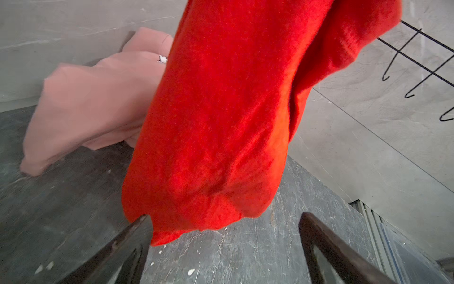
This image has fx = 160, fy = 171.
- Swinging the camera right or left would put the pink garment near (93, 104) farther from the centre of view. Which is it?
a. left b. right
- b. right
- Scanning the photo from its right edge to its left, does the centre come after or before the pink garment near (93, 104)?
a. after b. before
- b. before
